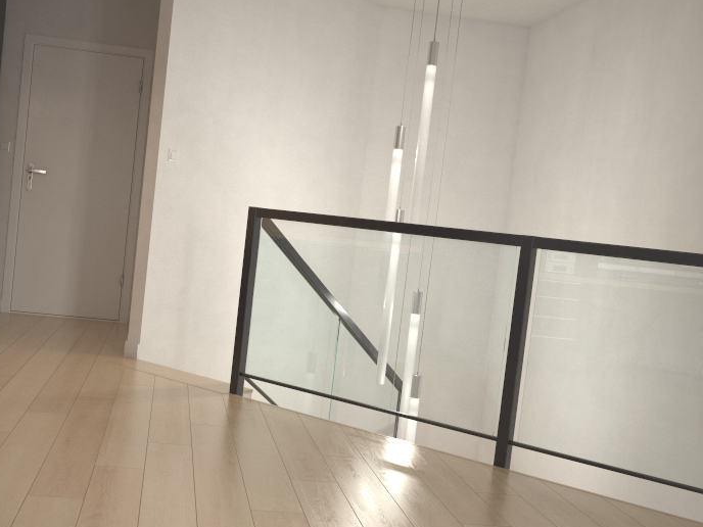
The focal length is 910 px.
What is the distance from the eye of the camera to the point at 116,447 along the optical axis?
349 centimetres

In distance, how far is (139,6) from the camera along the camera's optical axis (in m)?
6.88

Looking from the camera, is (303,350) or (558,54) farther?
(558,54)

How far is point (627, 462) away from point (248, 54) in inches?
143

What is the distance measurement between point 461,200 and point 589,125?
4.88 ft

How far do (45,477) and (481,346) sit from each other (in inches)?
76.4

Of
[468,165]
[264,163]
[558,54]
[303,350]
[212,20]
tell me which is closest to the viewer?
[303,350]

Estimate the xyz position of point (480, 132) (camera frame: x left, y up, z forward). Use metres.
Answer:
(-1.04, 1.07, 7.46)

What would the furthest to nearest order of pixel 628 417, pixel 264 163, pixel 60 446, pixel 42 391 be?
pixel 264 163 > pixel 42 391 > pixel 628 417 > pixel 60 446

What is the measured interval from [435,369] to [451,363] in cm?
8

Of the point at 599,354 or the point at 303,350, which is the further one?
the point at 303,350

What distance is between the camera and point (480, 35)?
7.41 m

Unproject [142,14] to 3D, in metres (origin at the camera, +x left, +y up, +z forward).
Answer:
(1.61, 1.91, 6.89)

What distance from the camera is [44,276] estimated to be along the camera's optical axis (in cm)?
687

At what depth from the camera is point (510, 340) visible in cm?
393

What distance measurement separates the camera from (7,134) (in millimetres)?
6748

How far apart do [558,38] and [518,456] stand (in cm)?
312

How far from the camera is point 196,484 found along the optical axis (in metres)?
3.15

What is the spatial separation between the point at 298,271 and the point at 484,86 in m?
3.47

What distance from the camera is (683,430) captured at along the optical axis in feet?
11.7

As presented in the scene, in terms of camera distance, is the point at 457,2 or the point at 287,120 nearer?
the point at 287,120

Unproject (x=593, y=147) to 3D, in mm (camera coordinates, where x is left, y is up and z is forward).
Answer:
(-1592, 766, 6134)

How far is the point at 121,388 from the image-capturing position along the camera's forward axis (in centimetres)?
458
